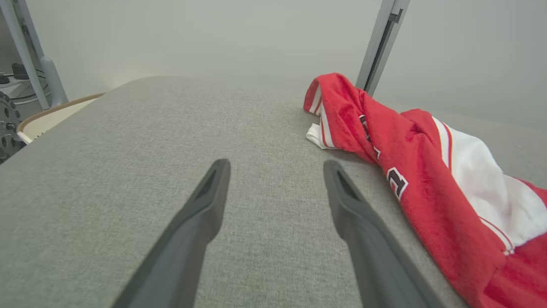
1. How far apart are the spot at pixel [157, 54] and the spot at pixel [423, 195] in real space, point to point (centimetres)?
around 79.7 centimetres
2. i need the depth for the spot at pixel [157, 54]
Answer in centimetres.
around 74.4 centimetres
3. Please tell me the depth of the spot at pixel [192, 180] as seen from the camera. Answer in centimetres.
around 23.4 centimetres
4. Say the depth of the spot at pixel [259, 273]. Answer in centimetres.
around 17.2 centimetres
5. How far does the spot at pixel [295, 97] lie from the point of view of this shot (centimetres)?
around 41.0 centimetres
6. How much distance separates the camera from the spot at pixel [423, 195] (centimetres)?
around 20.4 centimetres
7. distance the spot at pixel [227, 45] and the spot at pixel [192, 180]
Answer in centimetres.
around 58.0 centimetres
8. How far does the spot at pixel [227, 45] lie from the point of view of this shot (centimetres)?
around 70.2 centimetres
